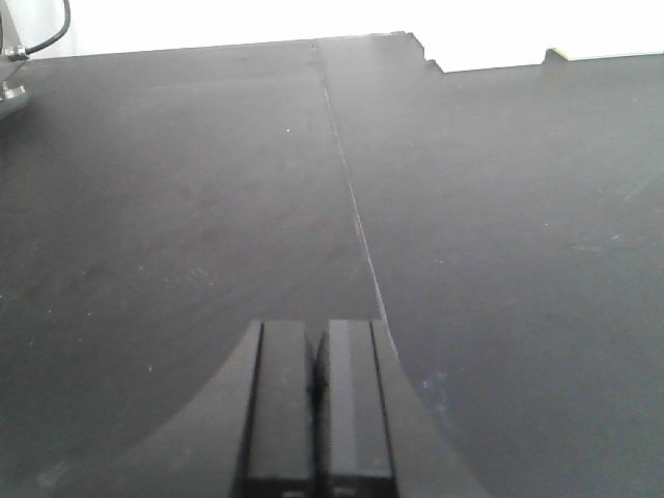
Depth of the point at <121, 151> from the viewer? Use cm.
51.2 centimetres

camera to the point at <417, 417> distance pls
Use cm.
8.1 centimetres

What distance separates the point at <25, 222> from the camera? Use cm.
41.2 centimetres

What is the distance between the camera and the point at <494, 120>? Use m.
0.508 metres

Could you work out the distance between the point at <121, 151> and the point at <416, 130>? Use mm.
293 millimetres

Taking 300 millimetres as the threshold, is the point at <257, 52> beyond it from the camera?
yes

